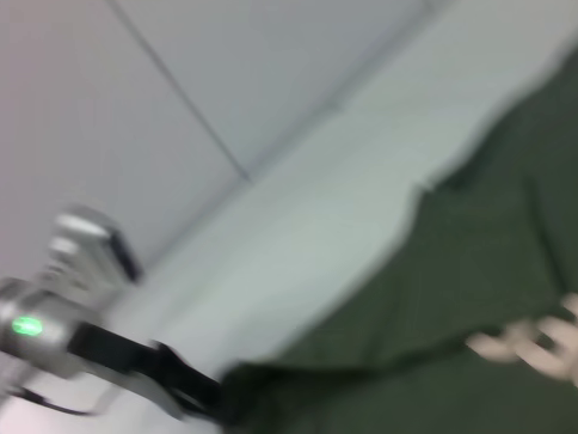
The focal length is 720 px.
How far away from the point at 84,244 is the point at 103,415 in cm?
25.9

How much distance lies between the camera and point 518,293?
45.8 centimetres

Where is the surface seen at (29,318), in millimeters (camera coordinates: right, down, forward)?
(-177, 70, 507)

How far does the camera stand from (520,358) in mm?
419

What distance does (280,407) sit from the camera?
51.7 centimetres

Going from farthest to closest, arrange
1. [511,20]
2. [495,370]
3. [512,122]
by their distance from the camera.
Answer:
[511,20] > [512,122] > [495,370]

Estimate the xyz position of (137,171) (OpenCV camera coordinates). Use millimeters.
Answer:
(-197, -59, 962)

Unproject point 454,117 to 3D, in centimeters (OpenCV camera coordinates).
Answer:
(17.4, -10.5, 76.0)

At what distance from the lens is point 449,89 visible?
0.833 m

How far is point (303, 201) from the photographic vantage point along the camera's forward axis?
33.00 inches

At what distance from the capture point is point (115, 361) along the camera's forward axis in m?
0.483

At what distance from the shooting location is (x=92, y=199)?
940mm

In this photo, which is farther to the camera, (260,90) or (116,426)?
(260,90)

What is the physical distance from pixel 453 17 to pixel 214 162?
39.6cm

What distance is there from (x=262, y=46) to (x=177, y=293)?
0.378 meters

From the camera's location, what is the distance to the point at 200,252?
2.994 ft

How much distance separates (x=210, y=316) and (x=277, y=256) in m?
0.092

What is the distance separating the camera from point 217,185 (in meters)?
1.015

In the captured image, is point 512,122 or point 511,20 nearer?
point 512,122

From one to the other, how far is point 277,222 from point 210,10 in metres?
0.329

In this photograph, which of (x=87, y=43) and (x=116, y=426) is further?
(x=87, y=43)

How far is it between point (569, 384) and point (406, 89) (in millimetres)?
599

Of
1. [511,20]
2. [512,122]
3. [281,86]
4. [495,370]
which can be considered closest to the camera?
[495,370]
